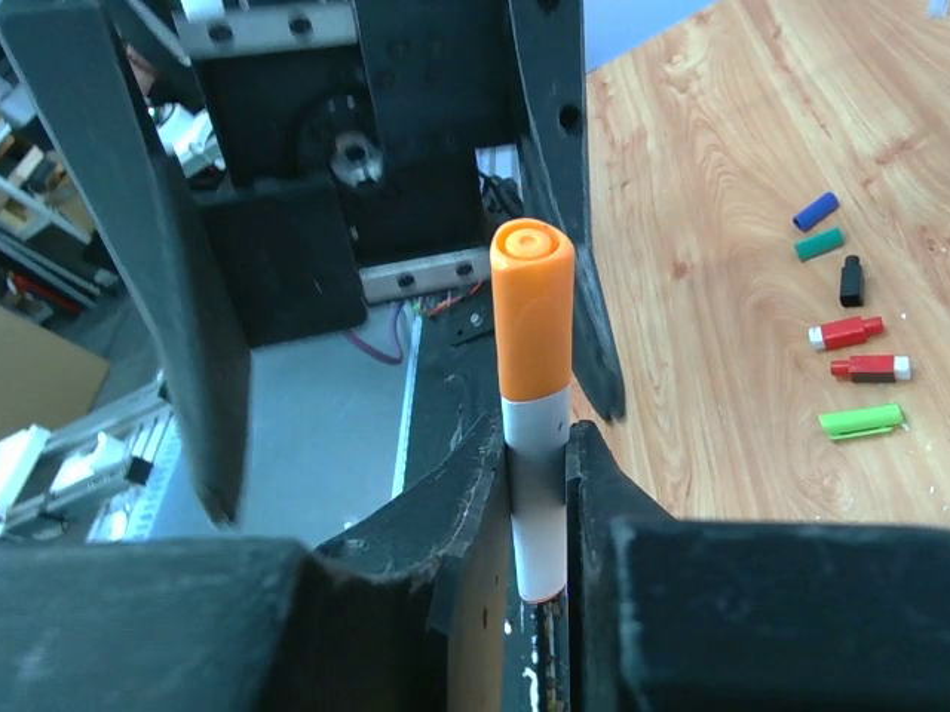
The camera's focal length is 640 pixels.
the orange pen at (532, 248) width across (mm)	12
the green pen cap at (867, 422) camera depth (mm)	340
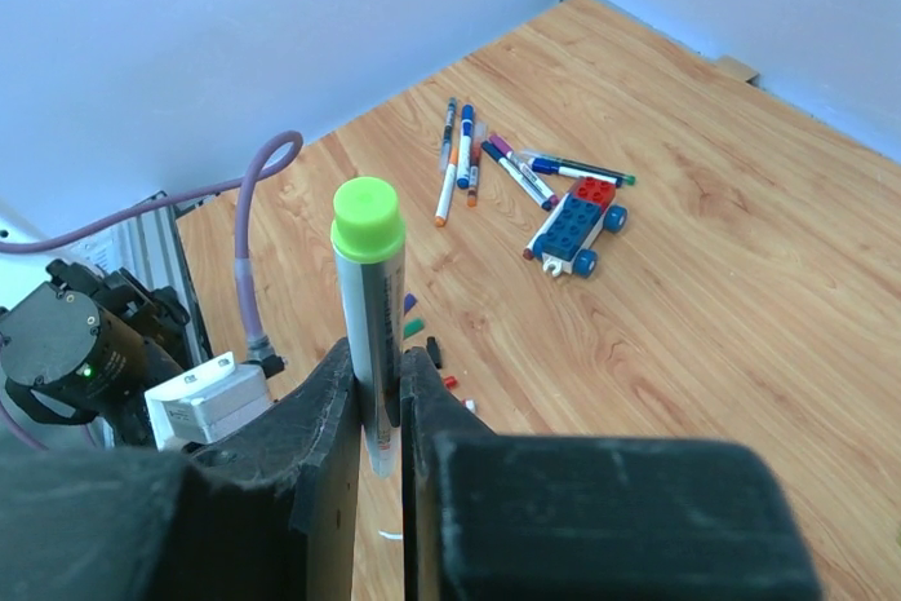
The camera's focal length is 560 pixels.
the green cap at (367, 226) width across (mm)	10
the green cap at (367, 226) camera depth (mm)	84
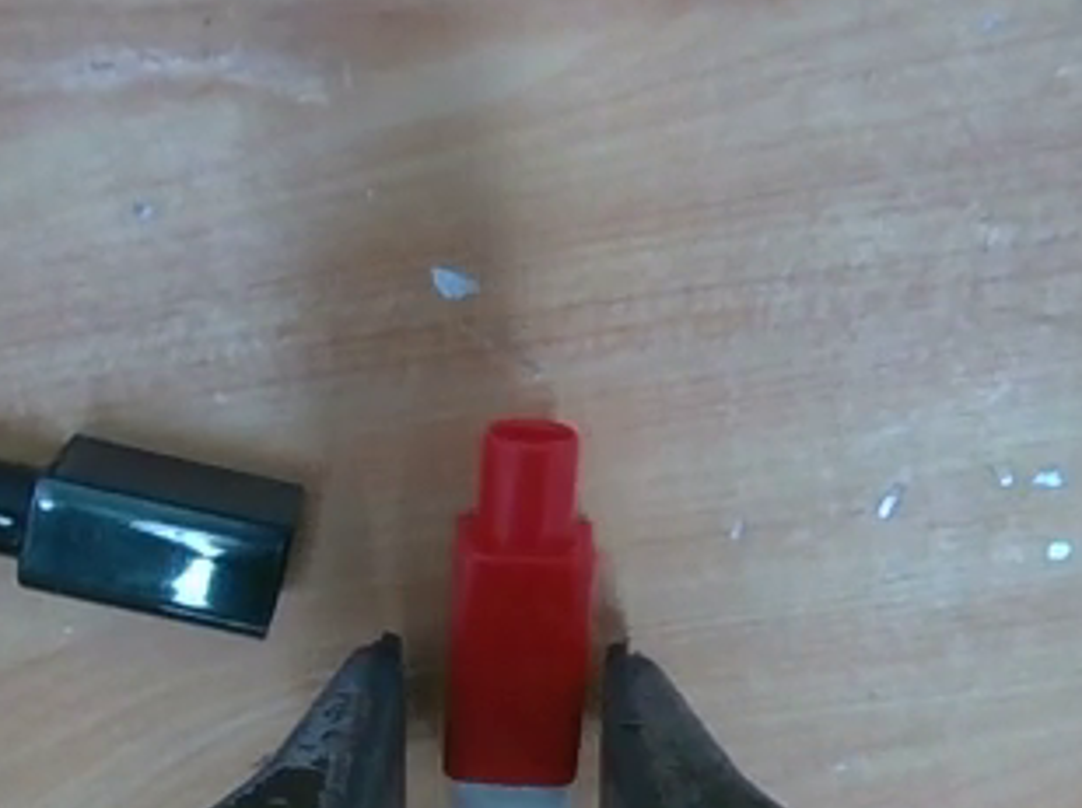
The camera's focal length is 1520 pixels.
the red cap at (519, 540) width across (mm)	13
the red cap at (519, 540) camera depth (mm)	138
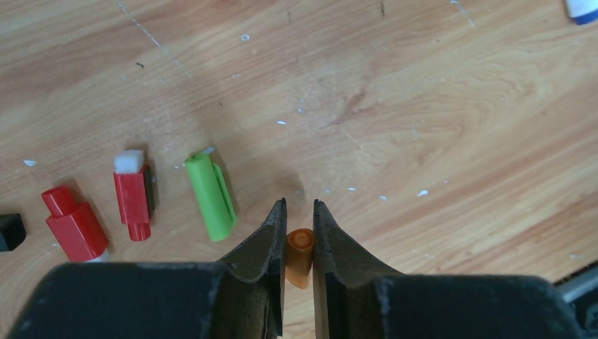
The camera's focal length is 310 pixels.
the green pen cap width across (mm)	14
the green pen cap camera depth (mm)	141
